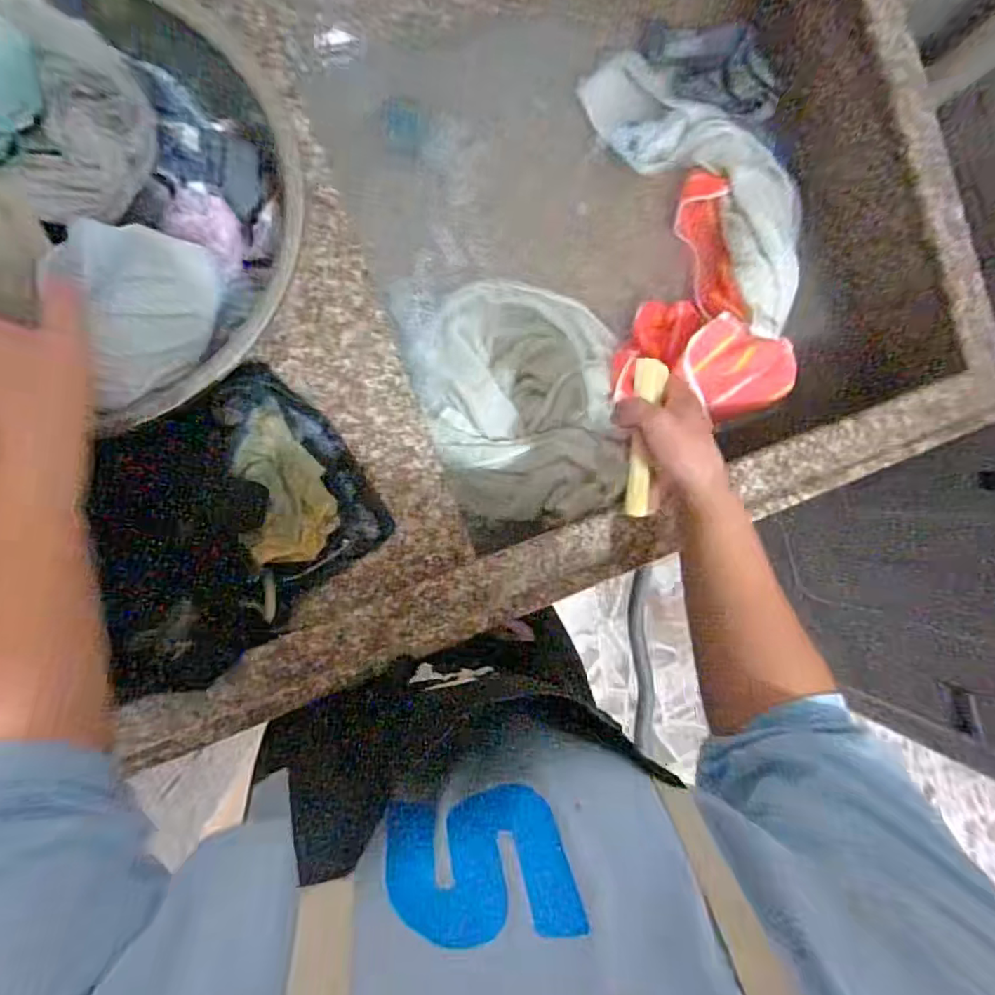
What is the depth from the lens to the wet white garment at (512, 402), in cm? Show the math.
Edge pixels: (521, 282), (521, 523)
True size parallel to the image plane ≈ 27.7 cm
Size in the image = 523 - 282 = 241 px
Focal length ≈ 560 px
Depth = focal length × true size / size in the image = 560 × 27.7 / 241 = 64.4 cm
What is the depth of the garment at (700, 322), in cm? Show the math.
Edge pixels: (713, 172), (715, 422)
True size parallel to the image plane ≈ 28.7 cm
Size in the image = √((715 - 713)² + (422 - 172)²) = 250 px
Depth = focal length × true size / size in the image = 560 × 28.7 / 250 = 64.3 cm
